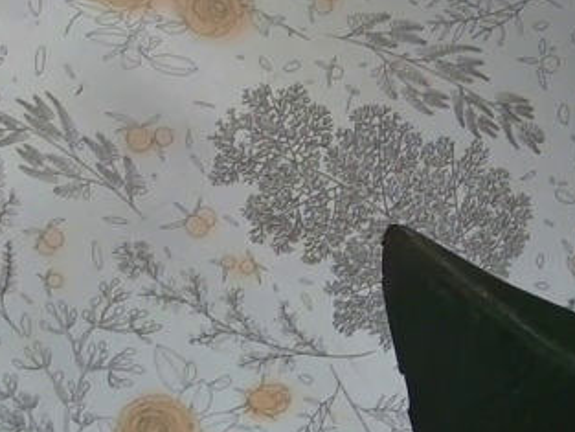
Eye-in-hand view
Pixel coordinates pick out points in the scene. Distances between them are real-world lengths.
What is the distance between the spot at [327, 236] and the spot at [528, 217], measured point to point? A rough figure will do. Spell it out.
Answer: ninety-four millimetres
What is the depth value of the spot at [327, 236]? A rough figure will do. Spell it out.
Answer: three hundred forty millimetres
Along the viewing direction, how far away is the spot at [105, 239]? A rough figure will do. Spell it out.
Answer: three hundred twenty-four millimetres
